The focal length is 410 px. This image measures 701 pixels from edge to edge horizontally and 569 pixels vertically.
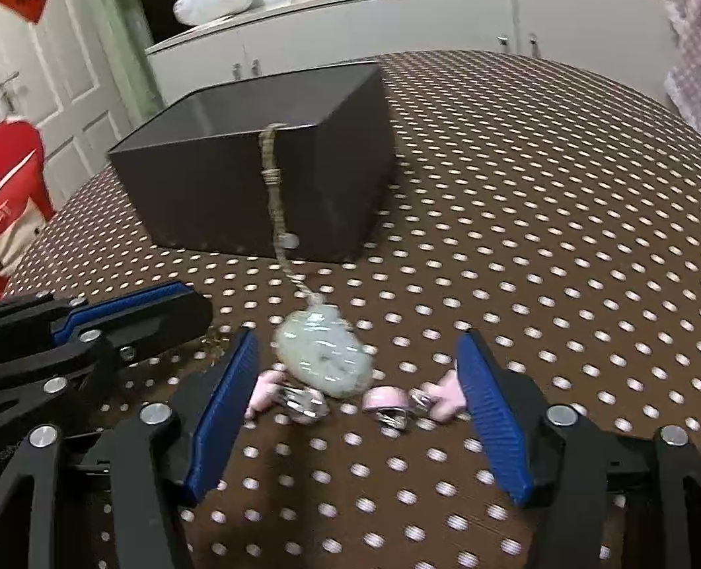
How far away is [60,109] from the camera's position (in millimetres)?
1454

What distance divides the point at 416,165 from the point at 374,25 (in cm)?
82.0

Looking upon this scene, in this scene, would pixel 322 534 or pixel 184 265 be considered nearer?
pixel 322 534

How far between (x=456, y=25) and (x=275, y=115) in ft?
2.58

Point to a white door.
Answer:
[20,68]

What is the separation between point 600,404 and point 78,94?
89.31 inches

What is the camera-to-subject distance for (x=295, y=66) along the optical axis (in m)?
0.99

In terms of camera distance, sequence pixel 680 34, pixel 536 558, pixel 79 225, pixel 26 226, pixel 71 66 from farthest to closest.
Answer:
1. pixel 71 66
2. pixel 26 226
3. pixel 680 34
4. pixel 79 225
5. pixel 536 558

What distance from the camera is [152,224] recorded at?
0.712ft

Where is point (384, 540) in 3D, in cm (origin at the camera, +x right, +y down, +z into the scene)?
(0.9, 7.3, 9.9)

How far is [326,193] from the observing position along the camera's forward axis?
6.36 inches

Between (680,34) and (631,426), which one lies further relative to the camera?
(680,34)

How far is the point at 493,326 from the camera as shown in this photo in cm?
14.5

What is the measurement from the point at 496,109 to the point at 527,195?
0.12 metres

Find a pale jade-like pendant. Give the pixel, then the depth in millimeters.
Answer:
[323,355], 143 millimeters

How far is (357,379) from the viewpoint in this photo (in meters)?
0.14

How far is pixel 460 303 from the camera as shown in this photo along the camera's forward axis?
0.510 feet

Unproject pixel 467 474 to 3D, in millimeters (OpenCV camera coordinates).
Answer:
(34, 57, 109)

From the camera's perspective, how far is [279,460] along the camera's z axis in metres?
0.12
